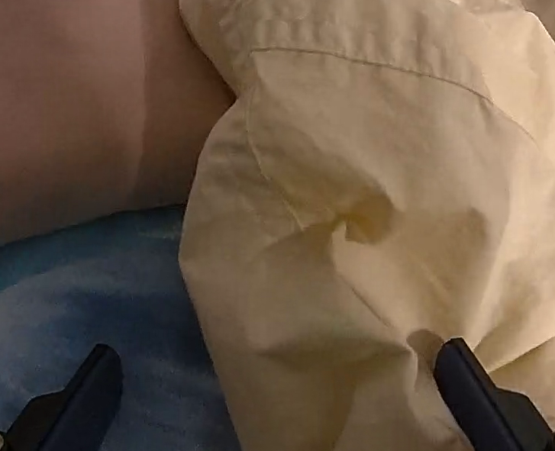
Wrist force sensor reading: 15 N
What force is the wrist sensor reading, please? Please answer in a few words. 15 N
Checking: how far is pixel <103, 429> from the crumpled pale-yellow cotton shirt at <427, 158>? 100 millimeters
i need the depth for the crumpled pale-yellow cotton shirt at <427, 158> 109 millimeters
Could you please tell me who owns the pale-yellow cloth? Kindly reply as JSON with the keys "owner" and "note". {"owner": null, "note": "I can't tell who owns the cloth from a photo."}
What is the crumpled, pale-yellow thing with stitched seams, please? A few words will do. A piece of fabric, possibly a garment.
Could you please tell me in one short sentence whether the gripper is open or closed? The gripper is open.
